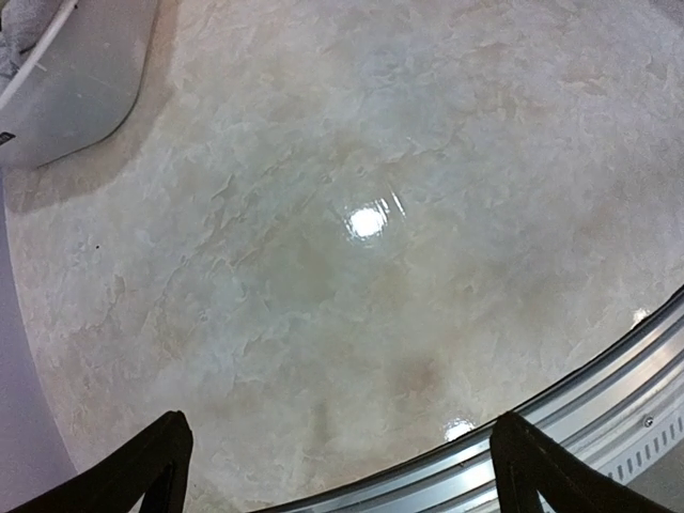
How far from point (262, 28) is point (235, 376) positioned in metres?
0.324

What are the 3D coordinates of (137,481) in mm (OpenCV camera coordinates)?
(-46, 53, 63)

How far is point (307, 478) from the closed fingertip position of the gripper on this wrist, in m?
0.211

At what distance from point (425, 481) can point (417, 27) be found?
391mm

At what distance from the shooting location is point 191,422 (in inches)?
10.78

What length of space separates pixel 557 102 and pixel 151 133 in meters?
0.380

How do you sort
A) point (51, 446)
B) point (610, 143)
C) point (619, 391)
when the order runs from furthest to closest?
point (51, 446) > point (610, 143) > point (619, 391)

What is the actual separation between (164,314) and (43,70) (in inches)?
8.92

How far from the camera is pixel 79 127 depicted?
0.895 feet

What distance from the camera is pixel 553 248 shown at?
25.1 centimetres

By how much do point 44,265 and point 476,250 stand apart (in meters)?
0.438

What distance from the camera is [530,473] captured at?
7.0 centimetres

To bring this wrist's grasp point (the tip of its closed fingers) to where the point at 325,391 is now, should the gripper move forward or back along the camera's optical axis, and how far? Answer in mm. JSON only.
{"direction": "forward", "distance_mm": 170}

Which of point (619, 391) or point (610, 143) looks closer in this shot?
point (619, 391)

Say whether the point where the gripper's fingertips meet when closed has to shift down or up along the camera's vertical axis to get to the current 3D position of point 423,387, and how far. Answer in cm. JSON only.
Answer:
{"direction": "down", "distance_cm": 4.8}

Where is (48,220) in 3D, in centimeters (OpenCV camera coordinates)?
(-33.1, -3.5, 32.3)

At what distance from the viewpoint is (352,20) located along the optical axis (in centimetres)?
29.7

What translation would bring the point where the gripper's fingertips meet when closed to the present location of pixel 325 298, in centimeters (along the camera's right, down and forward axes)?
(-1.1, -1.7, 17.8)

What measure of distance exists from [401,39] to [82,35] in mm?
274

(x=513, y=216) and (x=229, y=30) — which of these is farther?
(x=229, y=30)

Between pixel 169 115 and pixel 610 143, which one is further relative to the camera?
pixel 169 115

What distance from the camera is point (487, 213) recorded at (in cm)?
26.2

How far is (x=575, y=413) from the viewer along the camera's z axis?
23.2 centimetres

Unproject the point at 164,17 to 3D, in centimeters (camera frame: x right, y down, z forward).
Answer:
(-20.6, -27.5, 33.3)

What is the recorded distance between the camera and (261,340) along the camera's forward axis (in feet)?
0.899

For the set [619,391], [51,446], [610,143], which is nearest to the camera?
[619,391]

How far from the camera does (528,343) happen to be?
246 mm
